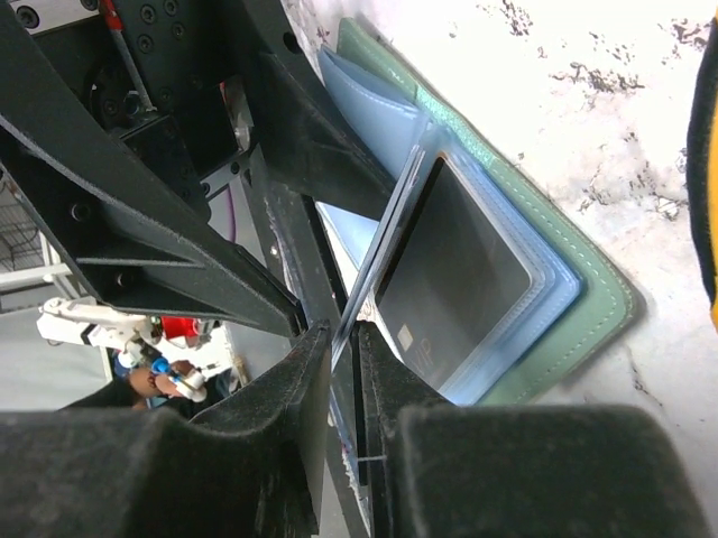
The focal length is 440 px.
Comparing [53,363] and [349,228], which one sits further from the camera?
[53,363]

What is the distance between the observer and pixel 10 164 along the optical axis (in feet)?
0.407

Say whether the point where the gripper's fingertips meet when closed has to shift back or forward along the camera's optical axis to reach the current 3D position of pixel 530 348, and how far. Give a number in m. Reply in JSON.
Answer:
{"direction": "back", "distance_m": 0.019}

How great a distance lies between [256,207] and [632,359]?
343 millimetres

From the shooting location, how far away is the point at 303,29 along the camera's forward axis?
238 millimetres

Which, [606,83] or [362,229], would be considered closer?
[606,83]

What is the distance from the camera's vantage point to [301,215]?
0.306 metres

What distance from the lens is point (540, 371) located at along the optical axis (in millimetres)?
130

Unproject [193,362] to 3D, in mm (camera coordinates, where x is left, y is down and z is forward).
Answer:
(445, 238, 1153)

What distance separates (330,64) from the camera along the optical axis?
0.178 m

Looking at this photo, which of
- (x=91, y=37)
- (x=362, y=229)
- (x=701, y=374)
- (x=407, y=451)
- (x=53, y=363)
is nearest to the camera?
(x=407, y=451)

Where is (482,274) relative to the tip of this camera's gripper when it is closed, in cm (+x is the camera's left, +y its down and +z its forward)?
(-4.4, -1.9, -1.0)

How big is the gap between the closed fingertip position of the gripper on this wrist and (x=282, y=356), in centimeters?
30.4

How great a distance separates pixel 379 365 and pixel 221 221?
456mm

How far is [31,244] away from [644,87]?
249.6 cm

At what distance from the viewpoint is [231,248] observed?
135 millimetres

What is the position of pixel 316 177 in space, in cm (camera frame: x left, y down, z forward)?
(2.0, -4.1, 19.0)

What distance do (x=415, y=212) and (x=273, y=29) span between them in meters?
0.089

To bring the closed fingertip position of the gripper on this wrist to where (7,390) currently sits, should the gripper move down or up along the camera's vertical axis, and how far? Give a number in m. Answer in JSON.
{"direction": "down", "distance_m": 0.574}

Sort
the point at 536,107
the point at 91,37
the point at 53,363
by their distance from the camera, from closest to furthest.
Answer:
the point at 536,107, the point at 91,37, the point at 53,363

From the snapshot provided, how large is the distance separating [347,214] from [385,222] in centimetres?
5.1

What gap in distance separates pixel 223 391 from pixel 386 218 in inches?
42.32

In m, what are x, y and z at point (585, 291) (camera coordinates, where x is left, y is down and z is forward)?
(-0.058, 0.005, 0.114)

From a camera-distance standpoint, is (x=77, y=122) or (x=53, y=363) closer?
(x=77, y=122)

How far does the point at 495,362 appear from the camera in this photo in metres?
0.141

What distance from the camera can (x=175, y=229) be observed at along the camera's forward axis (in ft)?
0.419

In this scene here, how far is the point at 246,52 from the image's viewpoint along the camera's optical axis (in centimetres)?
17.1
